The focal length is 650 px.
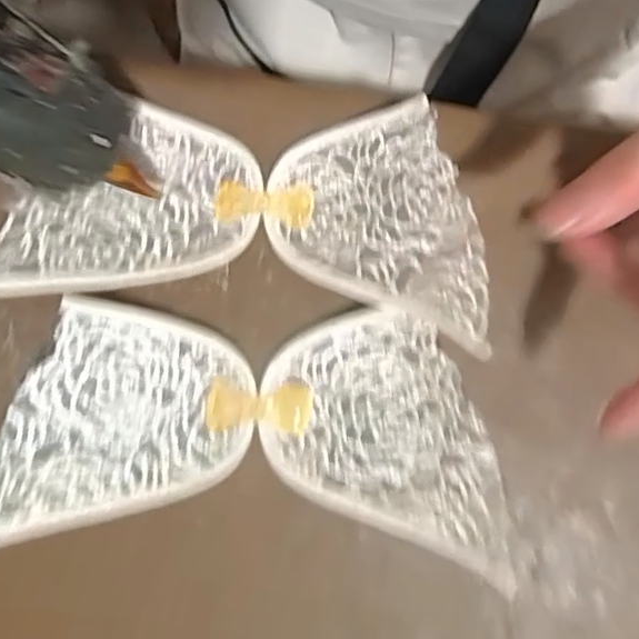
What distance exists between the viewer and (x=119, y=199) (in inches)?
11.97

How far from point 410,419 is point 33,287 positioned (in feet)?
0.548

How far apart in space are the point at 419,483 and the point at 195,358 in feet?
0.364

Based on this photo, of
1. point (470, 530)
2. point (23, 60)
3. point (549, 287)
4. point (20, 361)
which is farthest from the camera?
point (20, 361)

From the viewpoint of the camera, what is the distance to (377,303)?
0.283 meters

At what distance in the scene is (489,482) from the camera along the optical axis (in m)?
0.260

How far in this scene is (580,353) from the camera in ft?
0.937

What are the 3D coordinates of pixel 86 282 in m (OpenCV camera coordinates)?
(-0.099, -0.019, 0.294)

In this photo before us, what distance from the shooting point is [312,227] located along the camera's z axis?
301 mm

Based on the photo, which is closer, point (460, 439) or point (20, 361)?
point (460, 439)

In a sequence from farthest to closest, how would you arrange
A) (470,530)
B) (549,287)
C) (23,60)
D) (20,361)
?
(20,361) > (549,287) > (470,530) > (23,60)

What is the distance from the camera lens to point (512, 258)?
0.292 metres

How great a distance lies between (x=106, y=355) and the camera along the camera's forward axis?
300 mm

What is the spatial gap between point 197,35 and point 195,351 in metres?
0.265

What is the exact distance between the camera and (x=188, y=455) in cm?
30.4

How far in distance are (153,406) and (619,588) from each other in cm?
21.3

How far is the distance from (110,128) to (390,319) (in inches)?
5.38

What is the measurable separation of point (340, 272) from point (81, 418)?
0.411ft

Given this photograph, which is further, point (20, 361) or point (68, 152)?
point (20, 361)

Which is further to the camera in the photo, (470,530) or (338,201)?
(338,201)

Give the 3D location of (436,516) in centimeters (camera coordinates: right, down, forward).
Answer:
(4.7, 7.5, 27.1)

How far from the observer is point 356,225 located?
0.965 feet

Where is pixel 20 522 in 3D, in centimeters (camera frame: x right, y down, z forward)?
(-11.8, 7.7, 29.6)
